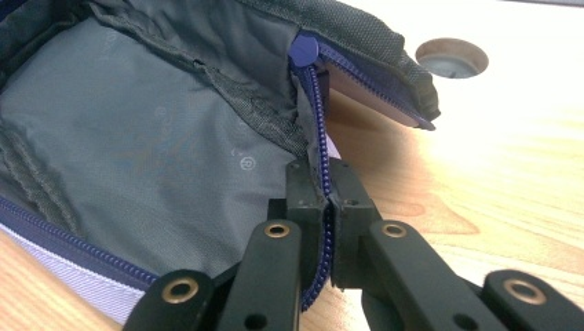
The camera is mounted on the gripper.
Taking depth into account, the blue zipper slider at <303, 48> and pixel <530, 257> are 14 cm apart.
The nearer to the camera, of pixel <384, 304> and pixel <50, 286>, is pixel <384, 304>.
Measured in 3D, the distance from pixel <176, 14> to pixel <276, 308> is 16 cm.
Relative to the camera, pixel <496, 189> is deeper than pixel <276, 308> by 11 cm.
